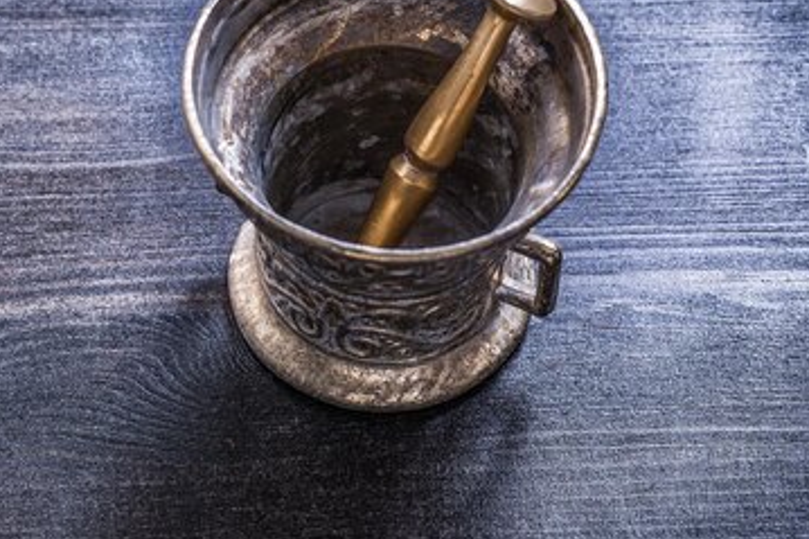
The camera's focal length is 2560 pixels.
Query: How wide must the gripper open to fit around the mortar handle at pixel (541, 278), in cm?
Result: Roughly 1.8 centimeters
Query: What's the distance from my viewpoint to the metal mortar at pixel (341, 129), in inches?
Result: Roughly 32.4 inches
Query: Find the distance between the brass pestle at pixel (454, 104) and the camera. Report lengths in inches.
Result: Roughly 29.9 inches
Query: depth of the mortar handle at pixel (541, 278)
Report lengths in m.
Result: Roughly 0.793 meters
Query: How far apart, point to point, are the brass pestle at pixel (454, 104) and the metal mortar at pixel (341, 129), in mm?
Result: Roughly 68 millimeters
